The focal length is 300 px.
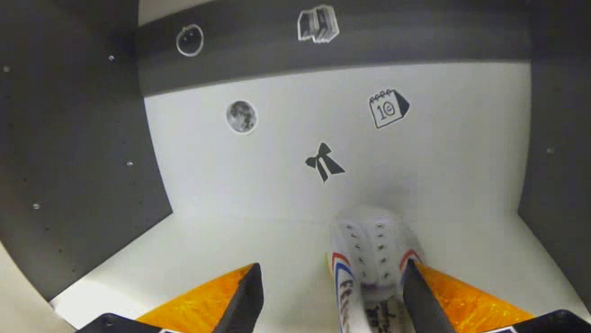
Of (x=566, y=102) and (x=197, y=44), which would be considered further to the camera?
(x=197, y=44)

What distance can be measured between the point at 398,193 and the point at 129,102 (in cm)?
37.7

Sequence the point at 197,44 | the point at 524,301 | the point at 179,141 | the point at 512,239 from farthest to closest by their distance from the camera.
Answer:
the point at 179,141 > the point at 197,44 > the point at 512,239 > the point at 524,301

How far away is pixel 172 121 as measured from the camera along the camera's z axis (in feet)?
1.190

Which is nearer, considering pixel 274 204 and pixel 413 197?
pixel 413 197

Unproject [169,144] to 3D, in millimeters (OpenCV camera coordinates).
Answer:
(-180, -33, 379)

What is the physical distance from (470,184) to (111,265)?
17.19 inches

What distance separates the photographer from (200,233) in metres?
0.358

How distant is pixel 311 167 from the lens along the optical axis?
327 mm

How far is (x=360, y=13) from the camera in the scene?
9.80 inches

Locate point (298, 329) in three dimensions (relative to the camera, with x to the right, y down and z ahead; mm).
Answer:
(-2, 142, 188)

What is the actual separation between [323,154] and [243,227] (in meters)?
0.152

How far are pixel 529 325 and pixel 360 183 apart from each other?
263mm

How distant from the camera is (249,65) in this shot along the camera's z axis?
0.996 ft

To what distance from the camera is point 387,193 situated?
0.311 metres

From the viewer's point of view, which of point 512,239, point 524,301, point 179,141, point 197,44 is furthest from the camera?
point 179,141

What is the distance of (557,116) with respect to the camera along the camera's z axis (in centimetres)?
17.5

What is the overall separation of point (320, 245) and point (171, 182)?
246 mm

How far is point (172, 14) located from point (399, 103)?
12.54 inches

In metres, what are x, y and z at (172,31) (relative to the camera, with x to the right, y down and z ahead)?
(-0.170, -0.196, 0.316)

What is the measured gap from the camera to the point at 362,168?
12.16 inches

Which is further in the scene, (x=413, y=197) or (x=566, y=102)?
(x=413, y=197)

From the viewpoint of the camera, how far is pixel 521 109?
23.0 centimetres
